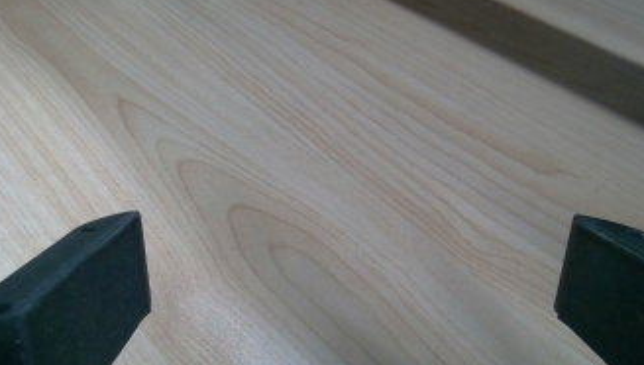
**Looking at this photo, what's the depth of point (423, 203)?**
249 millimetres.

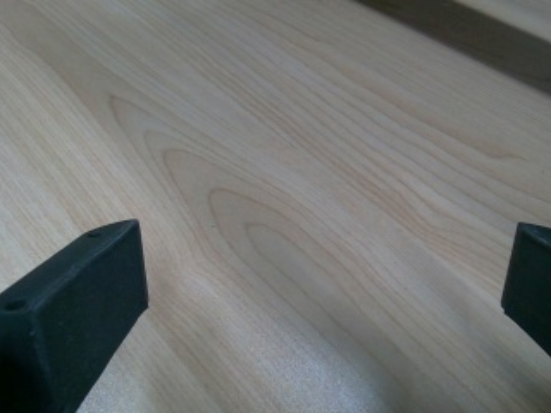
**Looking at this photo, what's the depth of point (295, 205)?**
196 millimetres.

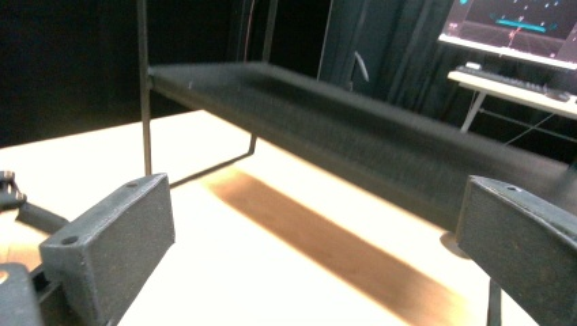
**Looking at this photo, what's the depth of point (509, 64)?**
1636 millimetres.

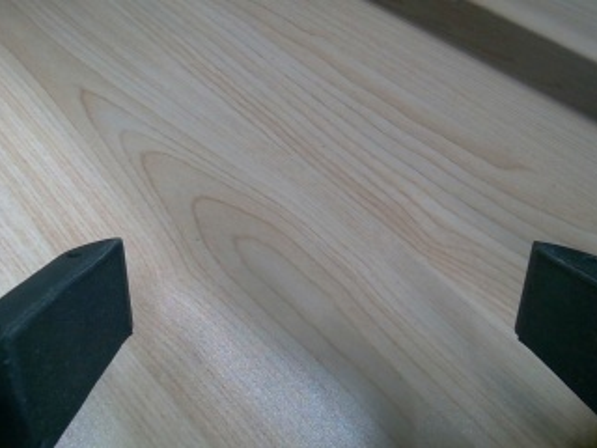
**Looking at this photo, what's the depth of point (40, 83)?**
249 millimetres.

